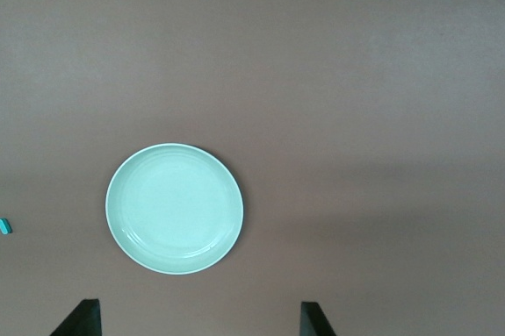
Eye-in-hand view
**how far forward along the gripper's pointing direction is the blue plate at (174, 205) relative to the finger tips
A rough figure will do. Don't use digits.**
Thirty-five centimetres

**Looking at the image, how far left or right of the fingertips is the blue plate? A rough figure will do. Don't use digits.**
Left: six centimetres

